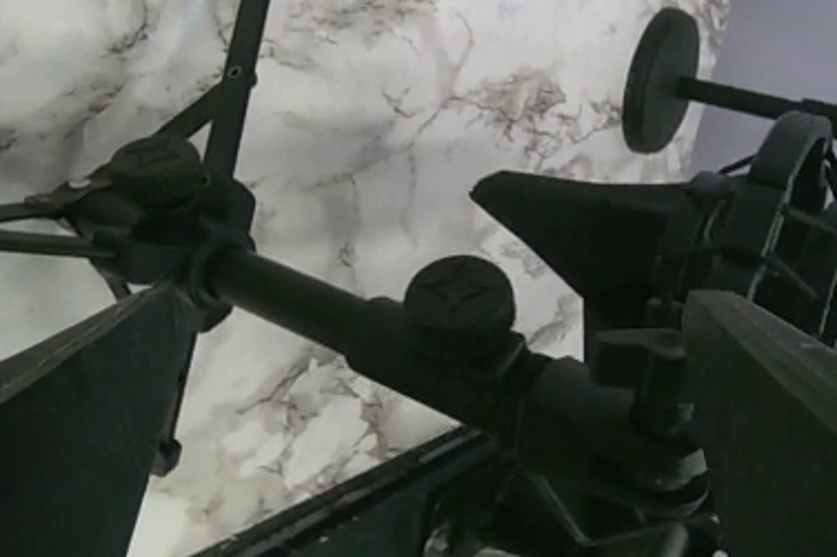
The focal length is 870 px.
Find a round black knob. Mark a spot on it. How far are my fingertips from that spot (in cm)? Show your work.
Where the fingertips would meet: pixel (436, 311), depth ~ 14.9 cm
Round black knob: pixel (154, 169), depth ~ 21.5 cm
Forward = object depth - fingertip depth = 21.5 - 14.9 = 6.6 cm
Right of the fingertips ~ -7.3 cm
Down from the fingertips ~ -2.7 cm
Distance = sqrt(forward**2 + right**2 + down**2) = sqrt(6.6**2 + (-7.3)**2 + (-2.7)**2) = 10.2 cm
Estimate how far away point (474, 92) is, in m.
0.437
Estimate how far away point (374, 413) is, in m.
0.445
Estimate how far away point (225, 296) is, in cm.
22.5
